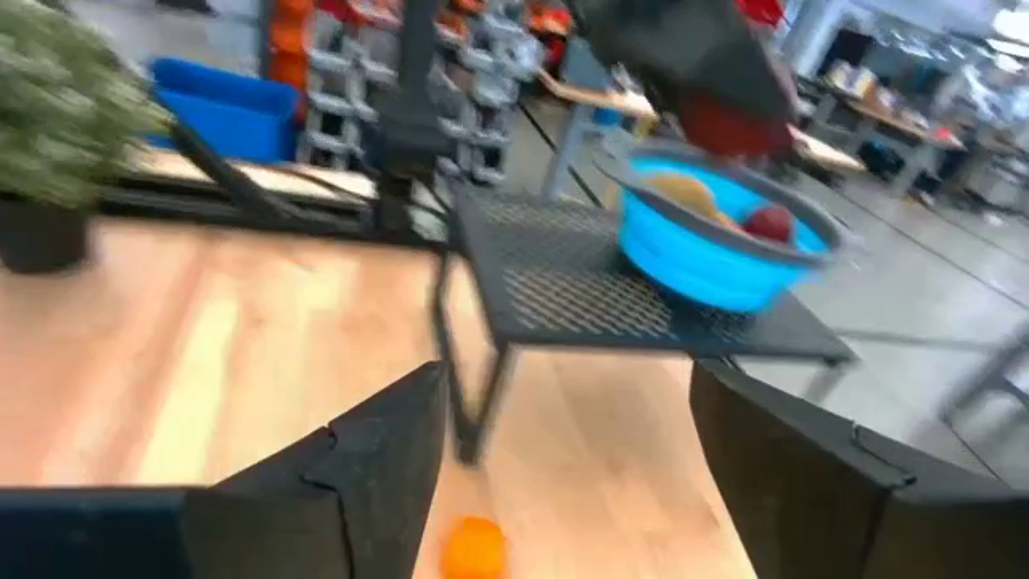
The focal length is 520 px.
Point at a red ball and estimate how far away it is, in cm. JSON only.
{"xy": [769, 222], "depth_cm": 43.7}
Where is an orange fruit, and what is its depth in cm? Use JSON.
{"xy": [484, 552], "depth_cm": 32.0}
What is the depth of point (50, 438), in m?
0.327
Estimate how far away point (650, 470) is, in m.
0.448
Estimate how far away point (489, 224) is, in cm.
43.8
